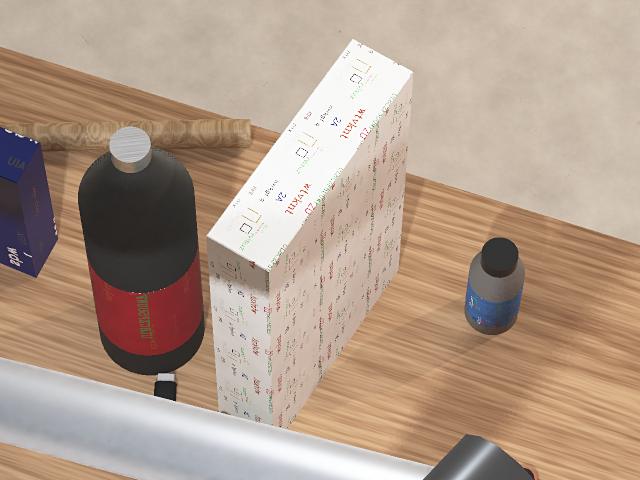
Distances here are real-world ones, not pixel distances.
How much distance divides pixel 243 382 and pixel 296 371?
1.82 inches

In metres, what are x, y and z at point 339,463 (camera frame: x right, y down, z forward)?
(0.011, 0.127, 1.445)

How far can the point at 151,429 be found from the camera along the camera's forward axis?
1.506 metres

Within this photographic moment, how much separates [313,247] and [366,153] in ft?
0.259

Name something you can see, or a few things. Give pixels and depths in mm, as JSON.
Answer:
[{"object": "box", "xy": [310, 239], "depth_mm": 1839}]

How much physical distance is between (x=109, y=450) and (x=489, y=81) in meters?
1.540

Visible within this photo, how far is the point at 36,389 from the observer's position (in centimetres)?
155.4

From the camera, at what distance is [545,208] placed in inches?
114.81

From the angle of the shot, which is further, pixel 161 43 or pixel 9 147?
pixel 161 43

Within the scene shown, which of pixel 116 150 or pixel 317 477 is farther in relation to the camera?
pixel 116 150

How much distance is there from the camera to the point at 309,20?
9.942 ft

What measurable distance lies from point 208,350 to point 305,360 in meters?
0.127

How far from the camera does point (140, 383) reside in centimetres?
209.7

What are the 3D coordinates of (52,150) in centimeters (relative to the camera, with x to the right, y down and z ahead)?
(-23.0, -7.7, 218.6)

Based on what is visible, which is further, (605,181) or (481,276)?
(605,181)

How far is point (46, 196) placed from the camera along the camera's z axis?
207.9 centimetres

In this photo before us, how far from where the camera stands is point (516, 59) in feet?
9.867

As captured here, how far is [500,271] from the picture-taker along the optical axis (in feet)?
6.664
